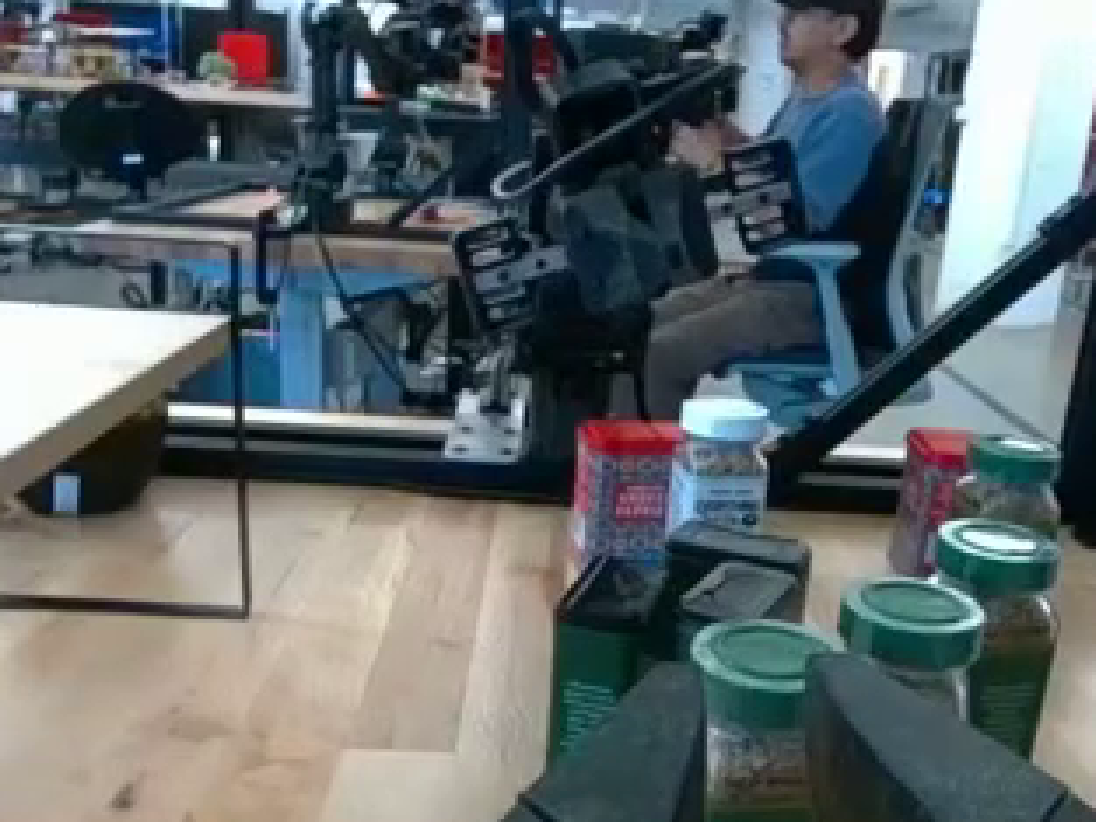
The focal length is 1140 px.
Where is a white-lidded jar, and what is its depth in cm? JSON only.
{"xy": [719, 484], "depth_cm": 57.9}
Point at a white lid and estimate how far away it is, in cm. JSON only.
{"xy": [719, 414], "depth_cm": 57.3}
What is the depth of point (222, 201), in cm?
268.1
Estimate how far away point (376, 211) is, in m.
2.42
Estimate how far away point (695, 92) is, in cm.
60.0
